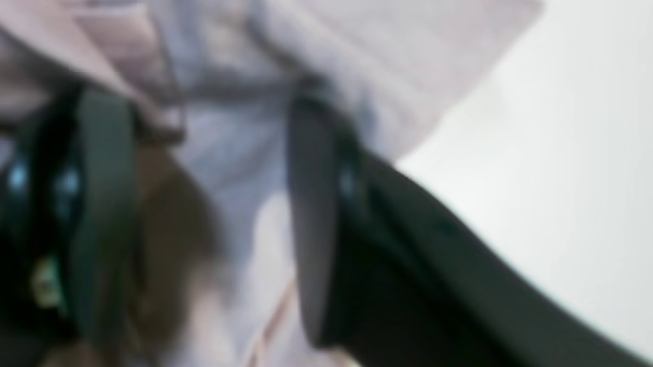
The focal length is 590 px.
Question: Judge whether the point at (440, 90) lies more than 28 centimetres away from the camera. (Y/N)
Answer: N

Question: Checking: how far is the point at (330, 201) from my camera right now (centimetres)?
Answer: ~9.0 centimetres

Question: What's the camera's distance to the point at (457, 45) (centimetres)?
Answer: ~12.4 centimetres

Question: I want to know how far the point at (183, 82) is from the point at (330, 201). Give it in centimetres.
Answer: ~3.5 centimetres

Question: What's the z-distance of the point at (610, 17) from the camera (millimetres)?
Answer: ~156 millimetres

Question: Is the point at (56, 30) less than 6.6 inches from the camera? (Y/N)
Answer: Y

